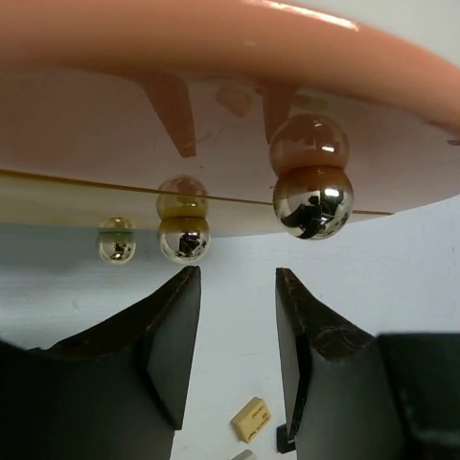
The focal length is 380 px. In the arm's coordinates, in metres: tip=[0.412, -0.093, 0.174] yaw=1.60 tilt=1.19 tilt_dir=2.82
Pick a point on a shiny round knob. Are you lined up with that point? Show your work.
Shiny round knob: at (311, 196)
Spot straight below the gripper: (99, 286)
Gap right in the image ≈ -0.020 m, after correcting for the viewing angle (in raw pixels, the point is right of the landing spot)
Gap up in the image ≈ 0.017 m
Image right, in the arm's axes = (cos(yaw), sin(yaw)) = (cos(1.60), sin(1.60)) = (-0.029, 1.000)
Image up, in the arm's axes = (-sin(yaw), cos(yaw)) = (-1.000, -0.029)
Move = gap right × image right + gap up × image up = -0.020 × (-0.029, 1.000) + 0.017 × (-1.000, -0.029) = (-0.016, -0.020) m
Goal = tip + move = (0.412, -0.093) + (-0.016, -0.020) = (0.396, -0.113) m
Length of the move = √((-0.016)² + (-0.020)²) = 0.026 m
Lined up (within 0.02 m)? 0.026 ≥ 0.02, so no
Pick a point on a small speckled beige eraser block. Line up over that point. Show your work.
Small speckled beige eraser block: at (252, 419)
Spot straight below the gripper: (99, 286)
Gap right in the image ≈ 0.137 m
Gap up in the image ≈ -0.111 m
Image right, in the arm's axes = (cos(yaw), sin(yaw)) = (cos(1.60), sin(1.60)) = (-0.029, 1.000)
Image up, in the arm's axes = (-sin(yaw), cos(yaw)) = (-1.000, -0.029)
Move = gap right × image right + gap up × image up = 0.137 × (-0.029, 1.000) + (-0.111) × (-1.000, -0.029) = (0.107, 0.140) m
Goal = tip + move = (0.412, -0.093) + (0.107, 0.140) = (0.519, 0.047) m
Length of the move = √(0.107² + 0.140²) = 0.176 m
Lined up before moving (within 0.02 m)? 0.176 ≥ 0.02, so no
